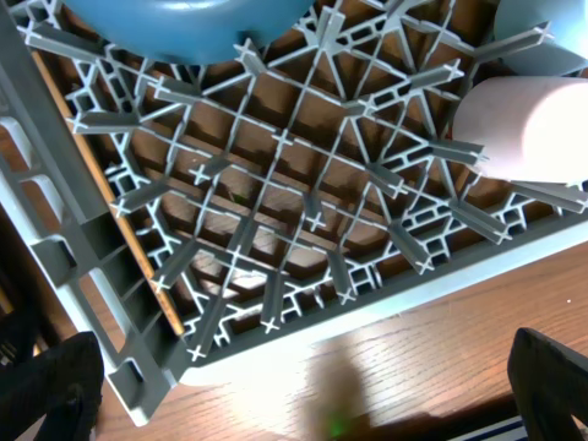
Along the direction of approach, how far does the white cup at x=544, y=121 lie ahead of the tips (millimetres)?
approx. 148 millimetres
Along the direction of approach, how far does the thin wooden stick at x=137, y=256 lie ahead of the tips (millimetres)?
approx. 204 millimetres
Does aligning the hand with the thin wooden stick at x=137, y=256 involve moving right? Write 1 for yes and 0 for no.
0
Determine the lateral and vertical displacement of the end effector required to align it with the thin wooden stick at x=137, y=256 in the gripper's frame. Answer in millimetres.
137 millimetres to the left, 88 millimetres down
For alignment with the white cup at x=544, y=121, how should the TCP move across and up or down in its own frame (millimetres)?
129 millimetres to the right, 30 millimetres up
